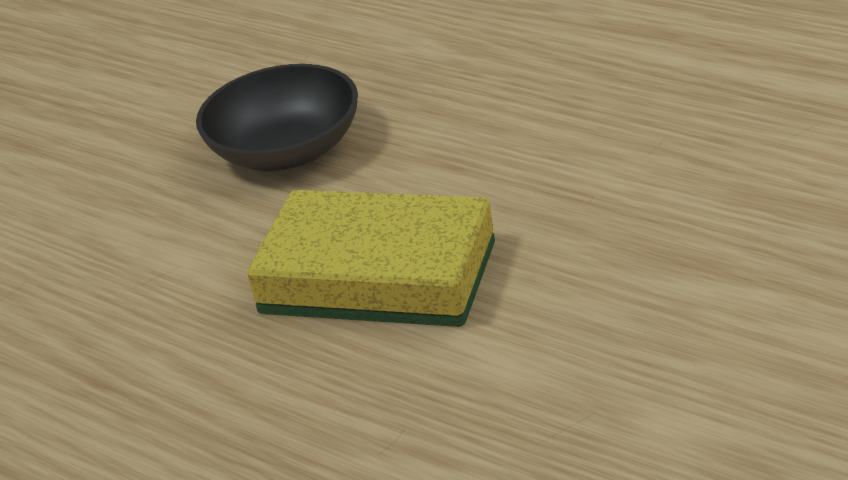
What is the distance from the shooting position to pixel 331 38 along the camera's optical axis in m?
0.937

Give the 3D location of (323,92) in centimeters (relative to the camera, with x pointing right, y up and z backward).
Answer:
(-5.7, 8.4, -85.7)

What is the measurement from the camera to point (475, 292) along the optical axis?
0.714m

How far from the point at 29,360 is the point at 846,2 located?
0.506 m

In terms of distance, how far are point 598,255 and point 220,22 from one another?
361 millimetres

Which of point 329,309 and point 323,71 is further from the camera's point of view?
point 323,71

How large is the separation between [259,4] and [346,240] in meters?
0.317

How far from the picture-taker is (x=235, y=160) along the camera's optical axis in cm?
80.5

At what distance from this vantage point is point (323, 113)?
0.854 metres

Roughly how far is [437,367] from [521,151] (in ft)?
0.565

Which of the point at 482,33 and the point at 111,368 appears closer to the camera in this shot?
the point at 111,368

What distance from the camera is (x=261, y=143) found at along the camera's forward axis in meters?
0.844

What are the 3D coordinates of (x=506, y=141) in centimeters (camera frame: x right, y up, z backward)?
(4.5, 5.4, -81.7)

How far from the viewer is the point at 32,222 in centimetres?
82.0

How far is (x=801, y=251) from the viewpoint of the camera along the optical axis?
70.8 cm

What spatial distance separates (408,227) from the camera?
0.721m

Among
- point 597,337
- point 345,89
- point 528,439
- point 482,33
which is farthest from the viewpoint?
point 482,33
